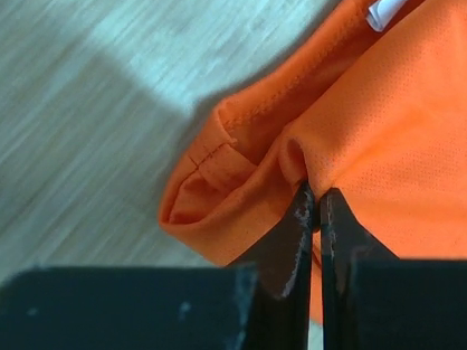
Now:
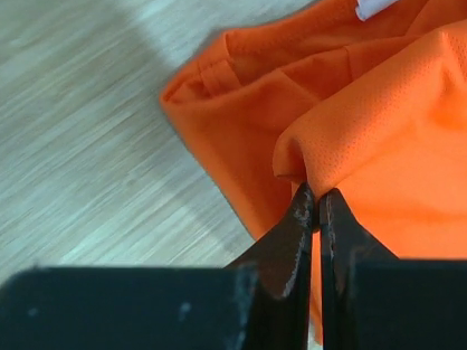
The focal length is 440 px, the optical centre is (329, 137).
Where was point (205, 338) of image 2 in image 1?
on the gripper
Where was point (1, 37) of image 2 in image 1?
out of view
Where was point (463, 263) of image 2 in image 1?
on the gripper
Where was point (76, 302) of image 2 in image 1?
on the gripper
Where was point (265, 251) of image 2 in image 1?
on the gripper
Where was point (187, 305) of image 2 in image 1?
on the gripper
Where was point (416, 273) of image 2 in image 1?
on the gripper
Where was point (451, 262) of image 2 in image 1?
on the gripper
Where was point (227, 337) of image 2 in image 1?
on the gripper
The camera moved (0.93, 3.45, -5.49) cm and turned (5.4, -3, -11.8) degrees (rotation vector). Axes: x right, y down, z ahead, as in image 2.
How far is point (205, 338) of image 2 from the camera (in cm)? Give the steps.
Match in image 1: it moves with the camera, so can't triangulate
Depth ≈ 3.0 cm
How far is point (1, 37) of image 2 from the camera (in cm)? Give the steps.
Match in image 1: out of view, so can't triangulate
Depth ≈ 16.0 cm
